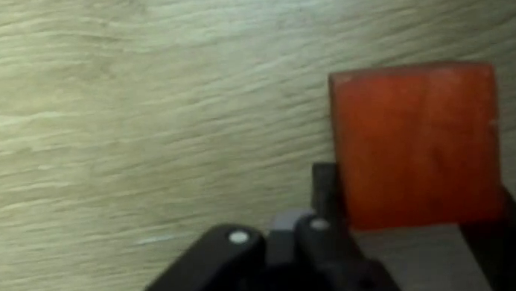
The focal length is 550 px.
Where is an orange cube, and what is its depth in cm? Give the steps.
Position in the image: (418, 142)
Endpoints: (335, 151), (499, 140)
Size in the image = √((499 - 335)² + (151 - 140)²) = 164 px
Physical size ≈ 4.1 cm
Depth = focal length · physical size / size in the image = 550 · 4.1 / 164 = 13.8 cm
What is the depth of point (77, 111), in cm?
18.9
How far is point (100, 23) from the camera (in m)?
0.18
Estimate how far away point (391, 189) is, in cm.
14.0
